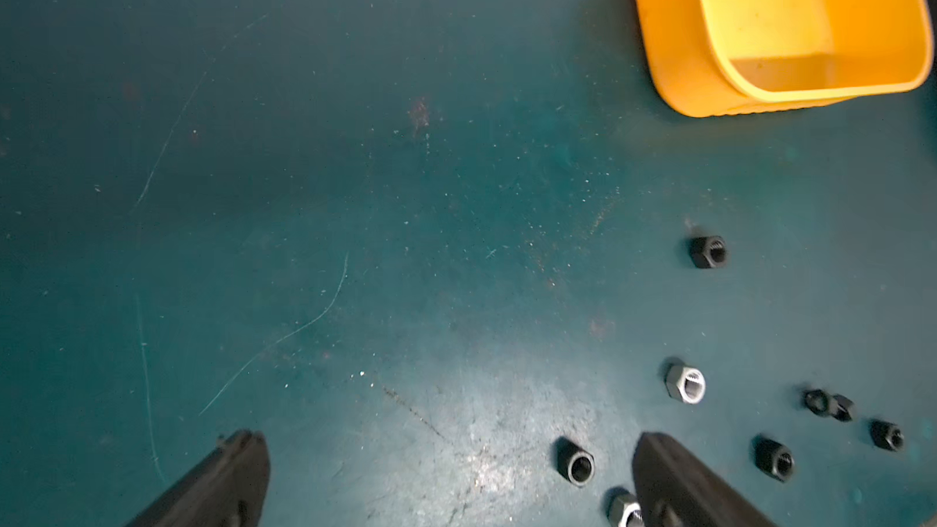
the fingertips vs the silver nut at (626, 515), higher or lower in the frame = higher
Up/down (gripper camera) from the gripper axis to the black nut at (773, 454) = down
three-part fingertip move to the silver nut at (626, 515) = right by 5 in, down by 7 in, forward by 4 in
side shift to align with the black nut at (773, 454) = right by 10 in
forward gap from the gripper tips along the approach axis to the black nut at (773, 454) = 5 in
